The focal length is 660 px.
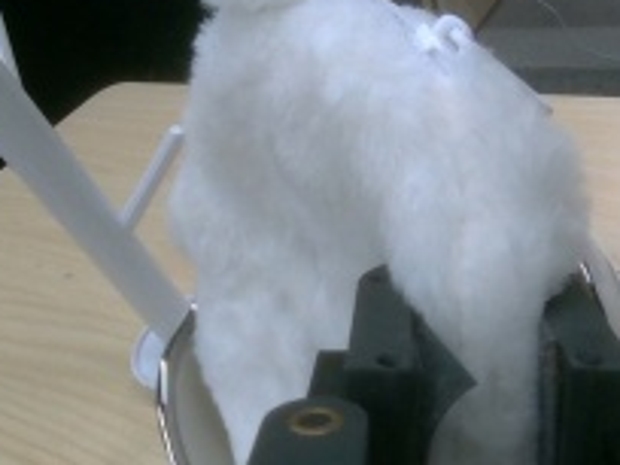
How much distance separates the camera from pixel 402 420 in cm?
7.5

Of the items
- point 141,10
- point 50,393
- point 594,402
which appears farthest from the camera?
point 141,10

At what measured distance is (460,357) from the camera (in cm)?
8.4

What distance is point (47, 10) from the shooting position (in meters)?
1.024

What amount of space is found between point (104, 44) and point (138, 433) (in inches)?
35.87

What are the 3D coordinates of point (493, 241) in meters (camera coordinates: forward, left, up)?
(0.084, -0.024, -0.001)

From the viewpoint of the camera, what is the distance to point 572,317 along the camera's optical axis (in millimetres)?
82

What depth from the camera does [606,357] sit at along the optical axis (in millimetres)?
73

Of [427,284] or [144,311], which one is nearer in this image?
[427,284]

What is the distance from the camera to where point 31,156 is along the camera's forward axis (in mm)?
248

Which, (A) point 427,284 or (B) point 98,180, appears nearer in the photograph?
(A) point 427,284

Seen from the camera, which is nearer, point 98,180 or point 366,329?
point 366,329

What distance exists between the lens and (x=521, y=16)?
70.89 inches

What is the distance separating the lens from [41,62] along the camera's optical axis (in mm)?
1031

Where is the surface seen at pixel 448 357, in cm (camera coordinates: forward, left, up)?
(8.4, -1.8, -1.6)

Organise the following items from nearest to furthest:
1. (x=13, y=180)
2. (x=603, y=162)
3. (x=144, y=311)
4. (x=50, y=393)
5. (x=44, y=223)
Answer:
(x=144, y=311) < (x=603, y=162) < (x=50, y=393) < (x=44, y=223) < (x=13, y=180)

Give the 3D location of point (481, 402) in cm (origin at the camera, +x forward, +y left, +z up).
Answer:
(8.3, -2.2, -2.2)

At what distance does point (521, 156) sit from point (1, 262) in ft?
1.458

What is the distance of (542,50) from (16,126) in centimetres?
162.8

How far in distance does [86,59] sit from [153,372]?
877mm

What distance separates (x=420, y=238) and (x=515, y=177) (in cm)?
1.5

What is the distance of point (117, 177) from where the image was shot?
49.7 centimetres

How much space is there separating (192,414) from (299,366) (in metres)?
0.063
